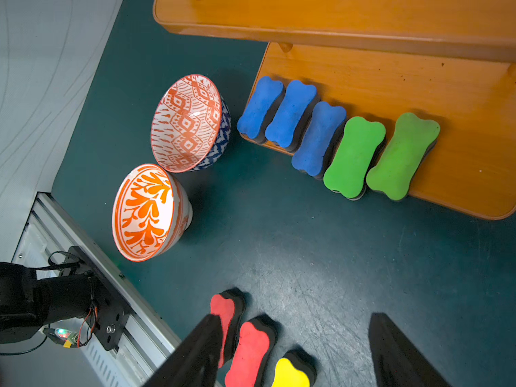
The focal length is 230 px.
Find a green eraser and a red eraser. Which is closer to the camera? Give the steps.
Green eraser: at (413, 141), depth ≈ 20.4 cm
Red eraser: at (256, 344), depth ≈ 24.5 cm
Compare the depths: 20.4 < 24.5
Closer to the camera: green eraser
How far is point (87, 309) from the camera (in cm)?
36.4
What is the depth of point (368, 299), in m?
0.224
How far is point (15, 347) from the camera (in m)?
0.473
